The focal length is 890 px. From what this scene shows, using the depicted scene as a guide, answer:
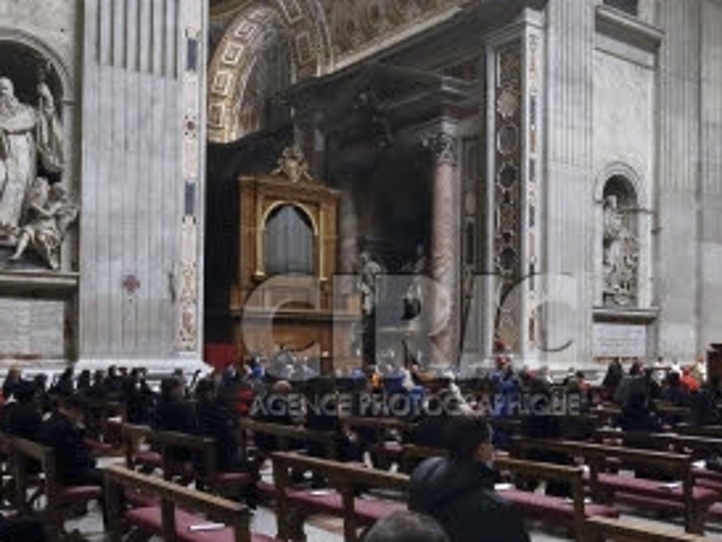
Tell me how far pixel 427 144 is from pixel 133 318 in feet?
27.8

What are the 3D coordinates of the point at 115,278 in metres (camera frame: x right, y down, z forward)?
(-3.07, 0.14, 11.54)

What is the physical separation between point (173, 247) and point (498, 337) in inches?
263

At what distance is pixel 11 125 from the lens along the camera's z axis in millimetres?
11207

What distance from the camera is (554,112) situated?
1661 centimetres

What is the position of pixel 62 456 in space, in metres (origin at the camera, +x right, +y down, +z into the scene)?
(-1.87, 1.19, 5.70)

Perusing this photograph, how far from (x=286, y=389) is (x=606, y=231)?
26.1ft

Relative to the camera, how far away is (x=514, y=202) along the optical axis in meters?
16.6

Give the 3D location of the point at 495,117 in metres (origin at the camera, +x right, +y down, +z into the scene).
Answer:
(2.60, -2.85, 17.11)

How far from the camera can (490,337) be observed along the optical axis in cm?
1620

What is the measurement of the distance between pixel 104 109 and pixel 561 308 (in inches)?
340

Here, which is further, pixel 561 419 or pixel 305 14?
pixel 305 14

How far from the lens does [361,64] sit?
19257mm

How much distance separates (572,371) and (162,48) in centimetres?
861

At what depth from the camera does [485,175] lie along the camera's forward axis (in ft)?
56.3

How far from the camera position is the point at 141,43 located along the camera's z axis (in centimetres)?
1214

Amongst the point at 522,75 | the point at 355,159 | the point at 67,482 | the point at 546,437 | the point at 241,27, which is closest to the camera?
the point at 67,482

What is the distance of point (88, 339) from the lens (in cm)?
1130

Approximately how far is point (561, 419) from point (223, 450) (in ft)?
10.1

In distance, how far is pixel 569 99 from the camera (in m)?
16.8

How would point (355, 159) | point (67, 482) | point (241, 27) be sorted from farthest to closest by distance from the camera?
point (241, 27), point (355, 159), point (67, 482)

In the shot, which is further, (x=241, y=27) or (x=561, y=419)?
(x=241, y=27)

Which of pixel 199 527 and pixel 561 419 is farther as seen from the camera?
pixel 561 419
